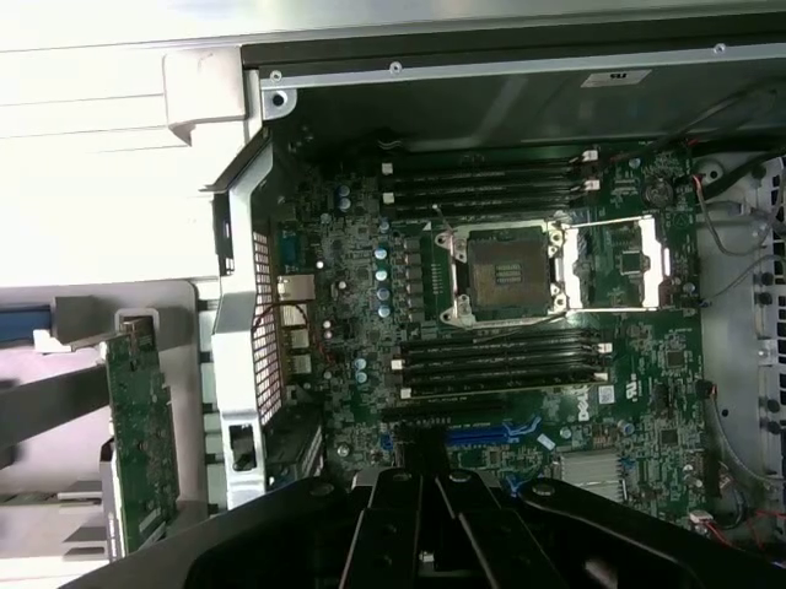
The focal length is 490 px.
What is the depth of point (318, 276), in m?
0.34
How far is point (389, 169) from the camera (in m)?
0.33
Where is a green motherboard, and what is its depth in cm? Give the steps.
Pixel: (542, 385)
Edge pixels: (288, 345), (700, 333)
Size in pixels = sqrt((700 - 288)^2 + (345 - 333)^2) = 412 px
True size: about 29.9 cm
Depth = focal length * true size / size in pixels = 490 * 29.9 / 412 = 35.6 cm
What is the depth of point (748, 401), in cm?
36.9
